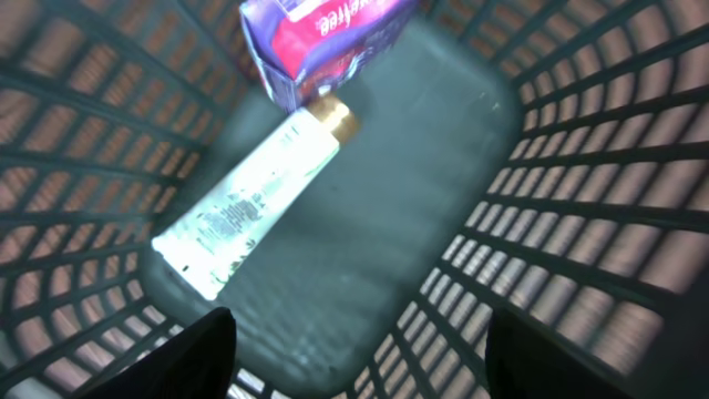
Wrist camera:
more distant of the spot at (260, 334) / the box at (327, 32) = The spot at (260, 334).
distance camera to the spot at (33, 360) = 0.213 m.
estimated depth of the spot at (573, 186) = 0.225 m.
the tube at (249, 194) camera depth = 0.299 m.
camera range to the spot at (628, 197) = 0.181 m.
